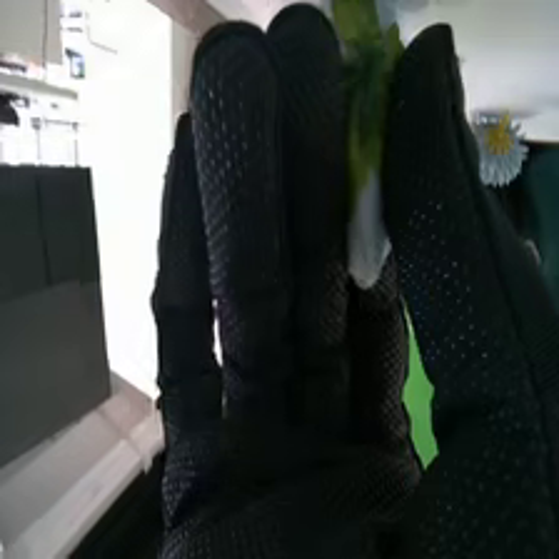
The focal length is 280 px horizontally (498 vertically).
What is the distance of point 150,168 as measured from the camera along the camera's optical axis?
99.39 inches

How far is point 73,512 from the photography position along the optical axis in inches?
90.22

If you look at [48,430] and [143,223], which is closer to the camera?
[48,430]

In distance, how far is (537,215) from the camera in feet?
1.924

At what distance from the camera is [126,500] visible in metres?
2.524

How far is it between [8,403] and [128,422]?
8.733 ft

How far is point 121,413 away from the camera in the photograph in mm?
2985

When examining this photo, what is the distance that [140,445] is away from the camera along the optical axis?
2760 millimetres

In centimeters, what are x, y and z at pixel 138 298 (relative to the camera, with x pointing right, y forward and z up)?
(-142.1, 277.6, -11.5)

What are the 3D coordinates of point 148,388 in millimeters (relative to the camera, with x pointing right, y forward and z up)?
(-1394, 2924, -648)

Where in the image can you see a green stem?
[363,118]

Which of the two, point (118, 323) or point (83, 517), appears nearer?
point (83, 517)

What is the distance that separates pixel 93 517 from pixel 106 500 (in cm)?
11.0

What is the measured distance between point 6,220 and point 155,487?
8.560 ft

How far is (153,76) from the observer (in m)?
2.401

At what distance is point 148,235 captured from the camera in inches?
103.55

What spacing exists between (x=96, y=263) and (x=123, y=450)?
8.091 ft
